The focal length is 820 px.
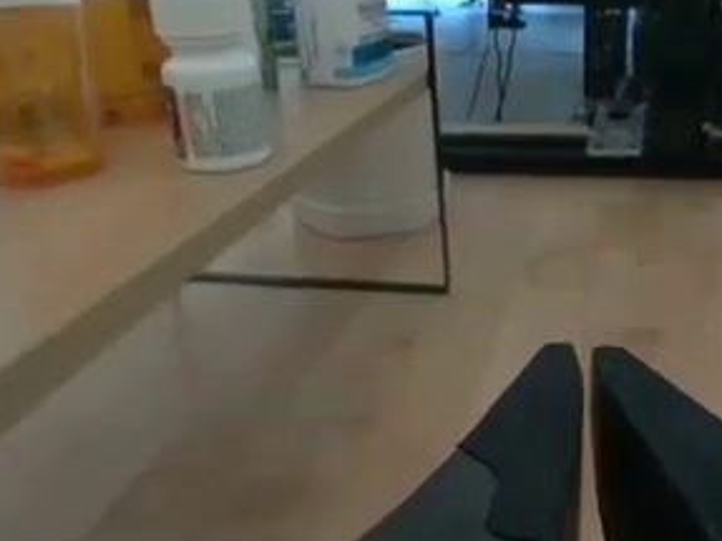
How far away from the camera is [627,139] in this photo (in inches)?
28.31

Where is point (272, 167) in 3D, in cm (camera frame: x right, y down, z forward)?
(-3.2, -3.9, 31.8)

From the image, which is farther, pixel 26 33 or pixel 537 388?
pixel 26 33

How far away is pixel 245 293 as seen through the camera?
56.9 centimetres

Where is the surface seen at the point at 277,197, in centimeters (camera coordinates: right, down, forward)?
(-2.9, -2.7, 30.9)

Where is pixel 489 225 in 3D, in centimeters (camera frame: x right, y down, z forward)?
(10.2, -3.6, 63.3)

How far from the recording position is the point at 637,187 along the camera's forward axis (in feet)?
2.221

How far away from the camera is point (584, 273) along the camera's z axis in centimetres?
53.7

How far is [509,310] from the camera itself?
19.70 inches

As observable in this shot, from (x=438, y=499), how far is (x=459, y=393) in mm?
361

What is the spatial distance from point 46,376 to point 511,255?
0.416 meters

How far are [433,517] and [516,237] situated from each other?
0.555 m

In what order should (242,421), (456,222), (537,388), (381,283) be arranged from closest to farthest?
(537,388) < (242,421) < (381,283) < (456,222)

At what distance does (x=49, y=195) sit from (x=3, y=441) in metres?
0.182

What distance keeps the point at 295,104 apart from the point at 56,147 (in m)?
0.128

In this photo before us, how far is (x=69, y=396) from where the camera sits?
0.470 metres

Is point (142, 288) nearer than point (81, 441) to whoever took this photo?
Yes

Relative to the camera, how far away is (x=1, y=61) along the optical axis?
0.977ft

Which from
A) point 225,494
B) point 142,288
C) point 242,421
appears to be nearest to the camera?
point 142,288

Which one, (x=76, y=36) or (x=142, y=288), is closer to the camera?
(x=142, y=288)

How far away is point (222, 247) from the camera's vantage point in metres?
0.274

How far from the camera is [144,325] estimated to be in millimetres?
538

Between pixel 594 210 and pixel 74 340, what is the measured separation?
502 mm
